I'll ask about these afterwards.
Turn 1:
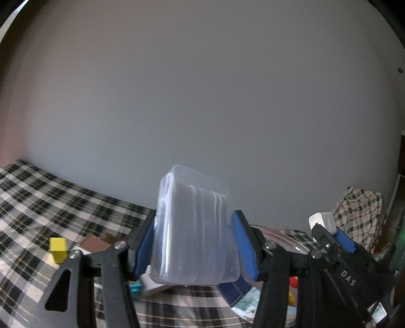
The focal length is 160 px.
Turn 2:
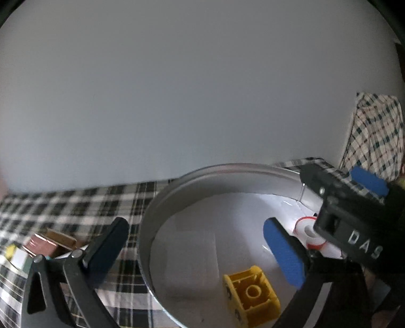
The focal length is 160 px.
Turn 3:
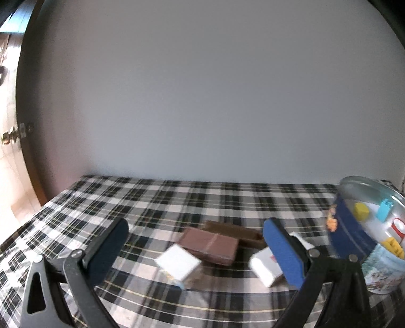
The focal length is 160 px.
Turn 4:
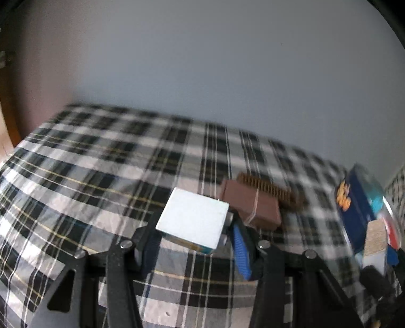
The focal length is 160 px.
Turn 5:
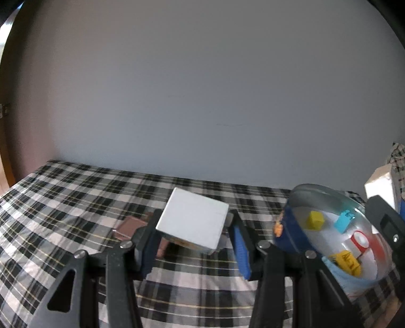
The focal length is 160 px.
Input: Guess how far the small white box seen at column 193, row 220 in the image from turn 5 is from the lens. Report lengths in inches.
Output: 3.6
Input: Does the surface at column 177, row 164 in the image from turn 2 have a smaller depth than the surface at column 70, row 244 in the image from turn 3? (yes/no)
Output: No
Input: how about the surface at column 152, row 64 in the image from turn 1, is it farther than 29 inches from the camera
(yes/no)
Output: No
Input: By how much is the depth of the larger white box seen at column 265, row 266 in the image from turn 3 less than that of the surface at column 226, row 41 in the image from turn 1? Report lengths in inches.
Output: 7.9
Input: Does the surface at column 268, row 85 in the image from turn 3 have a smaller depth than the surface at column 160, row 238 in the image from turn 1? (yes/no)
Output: No
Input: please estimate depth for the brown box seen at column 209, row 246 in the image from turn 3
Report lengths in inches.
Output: 7.2
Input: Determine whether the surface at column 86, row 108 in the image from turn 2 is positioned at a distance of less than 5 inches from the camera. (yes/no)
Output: No
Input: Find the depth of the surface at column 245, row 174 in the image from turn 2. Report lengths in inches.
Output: 10.9
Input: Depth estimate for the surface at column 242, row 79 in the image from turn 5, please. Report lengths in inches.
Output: 12.3
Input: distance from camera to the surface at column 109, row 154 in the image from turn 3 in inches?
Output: 15.9
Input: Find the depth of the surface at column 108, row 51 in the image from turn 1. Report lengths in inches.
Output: 11.4
